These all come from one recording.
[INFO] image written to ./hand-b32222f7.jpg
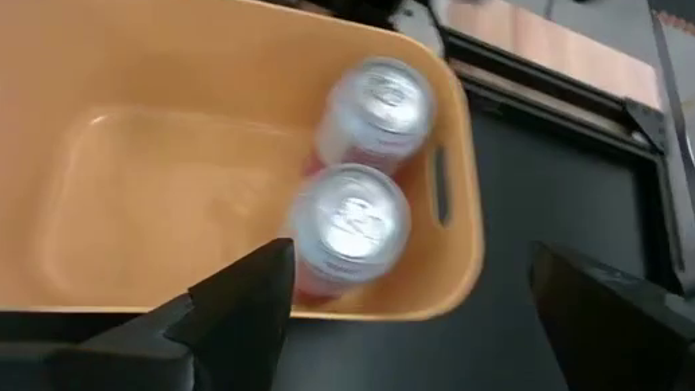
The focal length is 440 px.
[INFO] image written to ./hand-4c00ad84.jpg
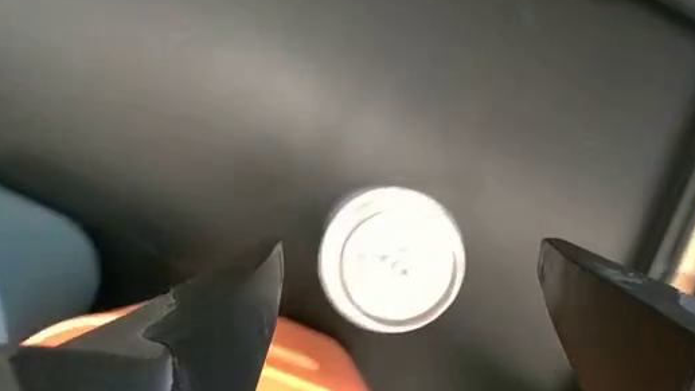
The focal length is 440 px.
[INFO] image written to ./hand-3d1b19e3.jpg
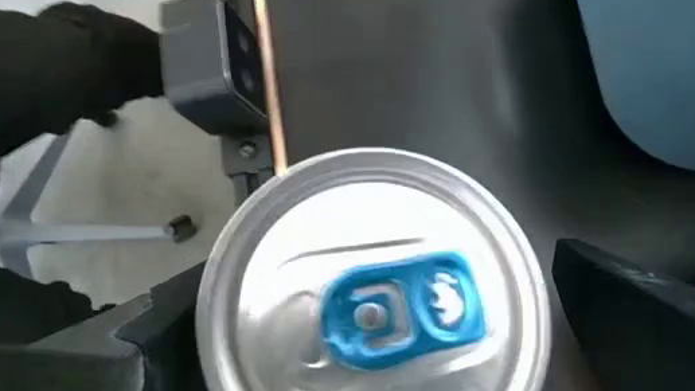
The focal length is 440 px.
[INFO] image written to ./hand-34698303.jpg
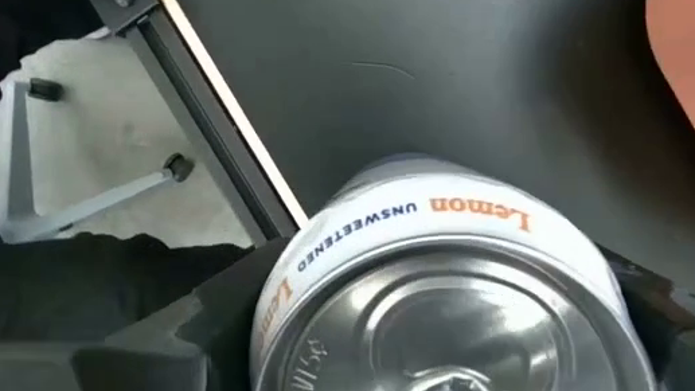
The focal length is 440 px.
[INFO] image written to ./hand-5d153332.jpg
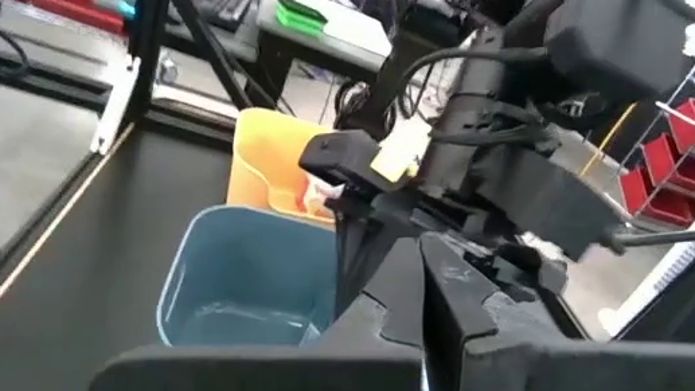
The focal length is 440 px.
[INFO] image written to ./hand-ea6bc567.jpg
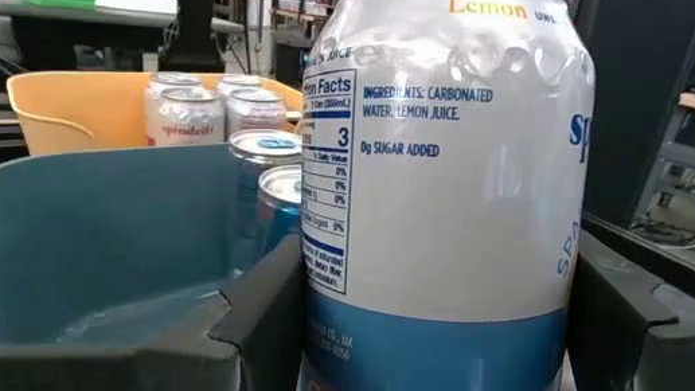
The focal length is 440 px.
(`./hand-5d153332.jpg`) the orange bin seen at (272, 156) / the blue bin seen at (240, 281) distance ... 0.231 meters
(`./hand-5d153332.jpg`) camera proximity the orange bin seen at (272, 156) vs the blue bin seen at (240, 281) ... the blue bin
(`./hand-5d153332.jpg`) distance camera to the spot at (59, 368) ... 0.366 meters
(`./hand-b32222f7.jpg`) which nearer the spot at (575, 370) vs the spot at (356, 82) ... the spot at (575, 370)
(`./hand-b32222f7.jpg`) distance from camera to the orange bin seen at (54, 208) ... 0.300 meters
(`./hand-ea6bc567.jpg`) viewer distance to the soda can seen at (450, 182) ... 0.071 meters
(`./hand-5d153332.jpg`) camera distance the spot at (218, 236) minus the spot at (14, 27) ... -2.003 meters
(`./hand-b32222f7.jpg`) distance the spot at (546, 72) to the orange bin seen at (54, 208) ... 0.490 meters
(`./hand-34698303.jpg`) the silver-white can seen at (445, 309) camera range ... 0.066 meters
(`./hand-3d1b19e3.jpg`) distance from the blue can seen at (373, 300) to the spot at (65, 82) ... 0.612 meters
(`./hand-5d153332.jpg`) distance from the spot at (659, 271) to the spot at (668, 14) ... 2.656 meters
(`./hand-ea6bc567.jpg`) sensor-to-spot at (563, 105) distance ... 0.073 meters
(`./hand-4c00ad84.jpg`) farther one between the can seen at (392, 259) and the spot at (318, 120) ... the spot at (318, 120)
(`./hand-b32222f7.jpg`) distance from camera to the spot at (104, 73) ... 0.307 meters
